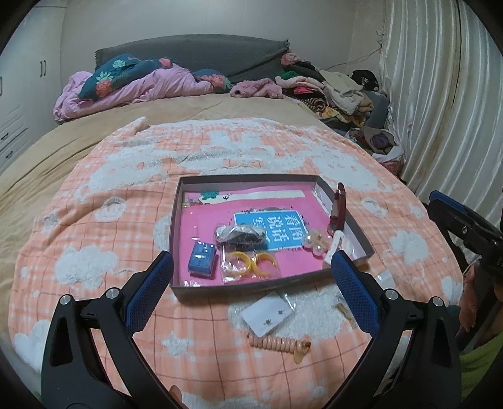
Question: How wide is the blue box near x=202, y=259 where the fingers would close on it, in metres?
Answer: 0.033 meters.

Question: Which has the larger distance to the camera, the shallow grey tray near x=239, y=178 or the red watch strap near x=340, y=206?
Answer: The shallow grey tray.

